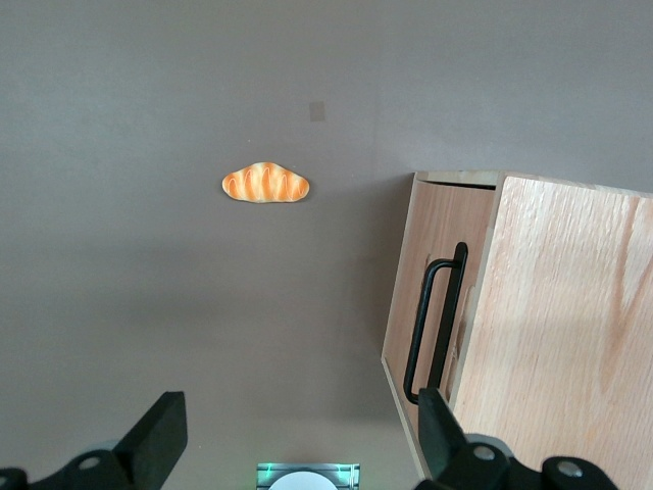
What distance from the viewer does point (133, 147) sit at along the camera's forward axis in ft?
2.08

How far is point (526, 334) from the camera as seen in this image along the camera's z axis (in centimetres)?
36.0

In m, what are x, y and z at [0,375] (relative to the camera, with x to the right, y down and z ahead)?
(-0.584, 0.220, 0.699)

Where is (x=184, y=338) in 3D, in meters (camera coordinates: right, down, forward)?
(-0.257, 0.154, 0.696)

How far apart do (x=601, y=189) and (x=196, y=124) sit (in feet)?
1.82

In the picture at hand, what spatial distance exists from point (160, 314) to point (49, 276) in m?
0.20

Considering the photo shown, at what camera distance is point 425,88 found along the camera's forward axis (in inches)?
24.79

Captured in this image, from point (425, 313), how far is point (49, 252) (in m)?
0.62

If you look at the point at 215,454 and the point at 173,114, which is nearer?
the point at 173,114

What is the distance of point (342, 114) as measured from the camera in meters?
0.63

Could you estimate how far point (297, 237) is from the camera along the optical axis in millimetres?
668

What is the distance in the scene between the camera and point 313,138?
639mm

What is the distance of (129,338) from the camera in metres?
0.69

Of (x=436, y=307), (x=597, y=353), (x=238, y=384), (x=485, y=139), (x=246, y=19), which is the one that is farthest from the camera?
(x=238, y=384)

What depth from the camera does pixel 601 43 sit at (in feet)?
2.05

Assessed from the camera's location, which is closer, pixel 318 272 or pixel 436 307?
pixel 436 307

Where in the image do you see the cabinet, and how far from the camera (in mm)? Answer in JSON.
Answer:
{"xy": [570, 337], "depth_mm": 363}

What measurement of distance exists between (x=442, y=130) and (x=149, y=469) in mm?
634
